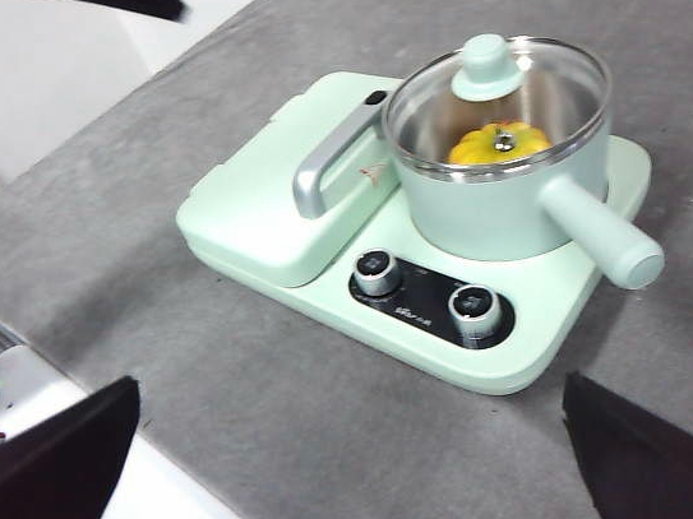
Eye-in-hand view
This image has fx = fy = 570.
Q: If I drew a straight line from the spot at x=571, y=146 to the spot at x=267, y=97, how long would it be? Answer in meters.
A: 0.546 meters
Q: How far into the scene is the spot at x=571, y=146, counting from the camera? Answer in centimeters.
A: 36.4 centimeters
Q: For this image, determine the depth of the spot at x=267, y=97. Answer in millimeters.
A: 820 millimeters
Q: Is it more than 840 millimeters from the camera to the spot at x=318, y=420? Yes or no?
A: no
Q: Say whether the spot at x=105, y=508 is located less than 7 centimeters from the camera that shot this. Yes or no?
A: no
